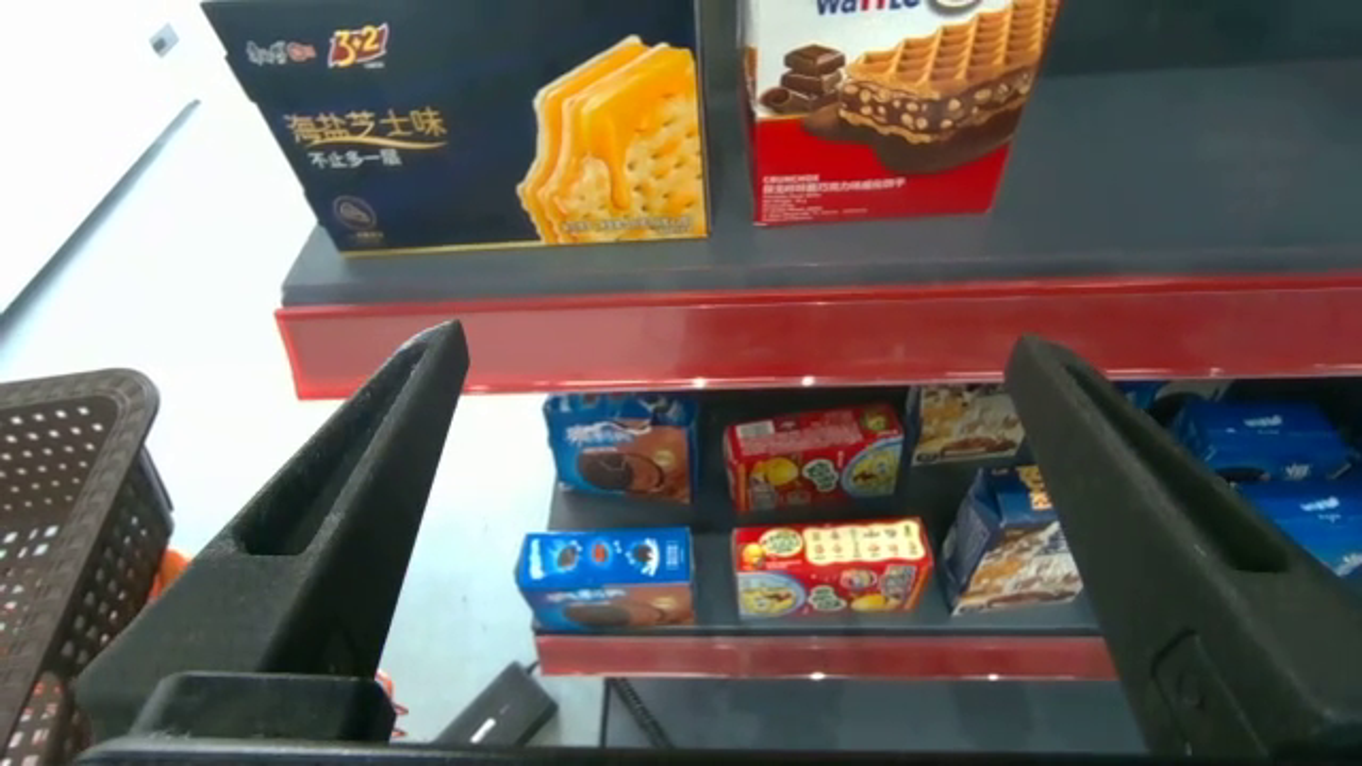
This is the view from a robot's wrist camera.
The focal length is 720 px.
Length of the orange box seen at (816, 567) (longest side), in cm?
14.0
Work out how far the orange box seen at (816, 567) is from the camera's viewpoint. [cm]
52.7
